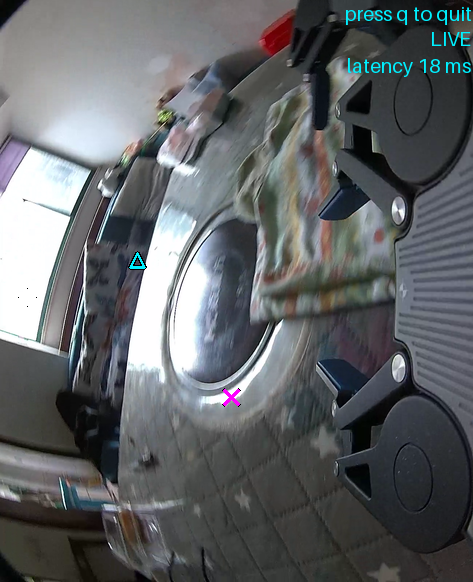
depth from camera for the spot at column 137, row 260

182.0 centimetres.

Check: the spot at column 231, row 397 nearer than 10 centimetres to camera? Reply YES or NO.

NO.

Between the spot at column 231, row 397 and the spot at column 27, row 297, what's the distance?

281.8 centimetres.

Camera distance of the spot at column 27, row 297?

197.0 centimetres.

